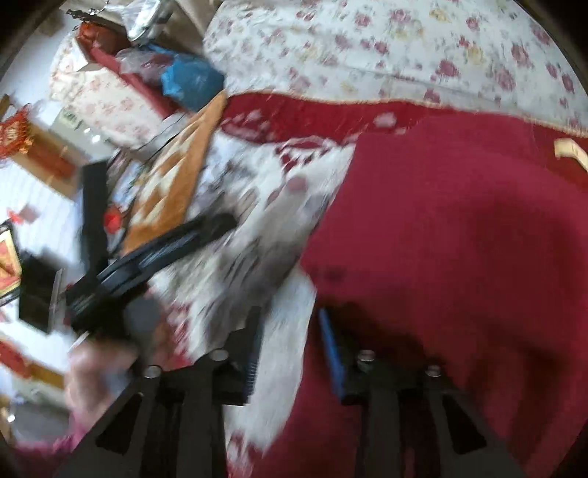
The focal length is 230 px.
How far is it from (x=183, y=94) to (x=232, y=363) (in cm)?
94.4

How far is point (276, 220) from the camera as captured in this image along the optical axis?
0.790 ft

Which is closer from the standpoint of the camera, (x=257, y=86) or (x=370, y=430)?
(x=370, y=430)

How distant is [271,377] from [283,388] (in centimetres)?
1.3

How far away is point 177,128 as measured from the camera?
103.7cm

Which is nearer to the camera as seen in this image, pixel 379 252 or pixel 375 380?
pixel 375 380

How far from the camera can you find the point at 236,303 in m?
0.188

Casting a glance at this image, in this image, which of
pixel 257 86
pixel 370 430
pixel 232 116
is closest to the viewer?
pixel 370 430

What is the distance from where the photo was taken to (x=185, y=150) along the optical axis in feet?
1.202

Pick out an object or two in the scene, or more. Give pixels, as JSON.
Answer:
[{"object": "dark red garment", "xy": [459, 239]}, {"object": "cream tag", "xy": [569, 150]}]

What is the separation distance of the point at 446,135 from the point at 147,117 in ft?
4.690

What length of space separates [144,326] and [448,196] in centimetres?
22.1

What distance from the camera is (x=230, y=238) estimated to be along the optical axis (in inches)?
11.51

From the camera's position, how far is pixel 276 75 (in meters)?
0.367

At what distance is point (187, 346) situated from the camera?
23.6cm

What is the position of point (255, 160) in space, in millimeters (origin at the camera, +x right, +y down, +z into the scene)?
(-57, -152, 345)

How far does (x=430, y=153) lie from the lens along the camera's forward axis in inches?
5.17

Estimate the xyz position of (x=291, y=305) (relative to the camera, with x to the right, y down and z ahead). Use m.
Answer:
(0.001, 0.037, 0.160)
